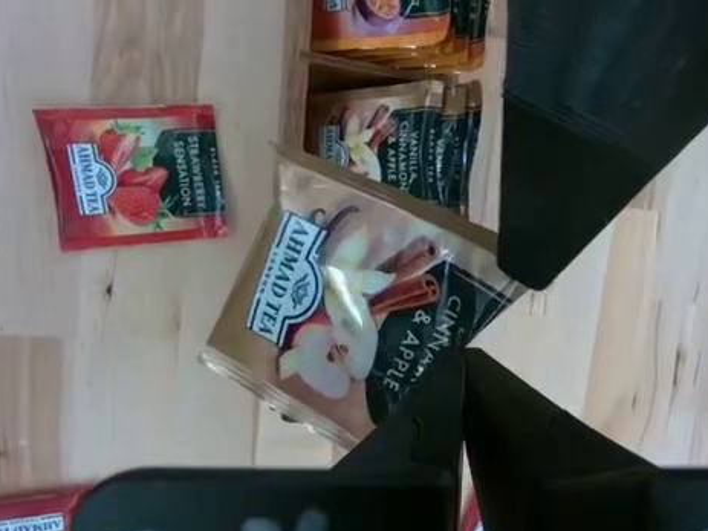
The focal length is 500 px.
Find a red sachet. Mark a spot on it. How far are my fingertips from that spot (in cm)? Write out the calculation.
Where the fingertips would meet: pixel (460, 363), depth: about 10.9 cm
Red sachet: pixel (133, 162), depth: about 23.6 cm
Forward = object depth - fingertip depth = 23.6 - 10.9 = 12.7 cm
Right of the fingertips: about -14.4 cm
Down from the fingertips: about -7.4 cm
Straight-line distance = sqrt(forward^2 + right^2 + down^2) = sqrt(12.7^2 + (-14.4)^2 + (-7.4)^2) = 20.6 cm
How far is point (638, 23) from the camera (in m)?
0.069
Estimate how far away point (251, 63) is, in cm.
25.0
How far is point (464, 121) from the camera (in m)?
0.221
